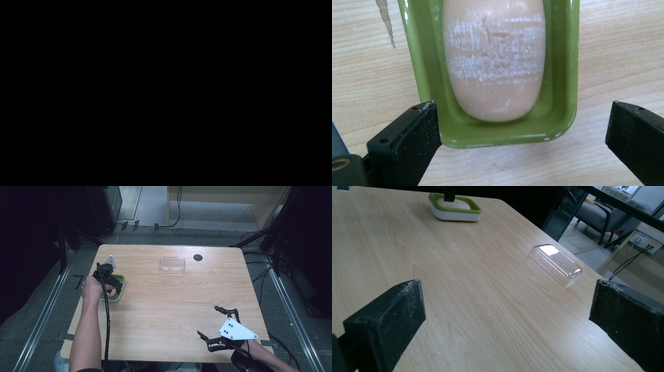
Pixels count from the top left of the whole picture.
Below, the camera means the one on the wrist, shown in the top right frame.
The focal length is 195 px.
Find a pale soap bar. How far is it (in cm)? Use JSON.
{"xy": [494, 57], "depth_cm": 10.5}
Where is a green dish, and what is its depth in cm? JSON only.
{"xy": [564, 80], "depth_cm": 11.6}
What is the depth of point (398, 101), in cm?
15.1
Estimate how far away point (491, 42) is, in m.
0.10
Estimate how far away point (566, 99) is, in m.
0.12
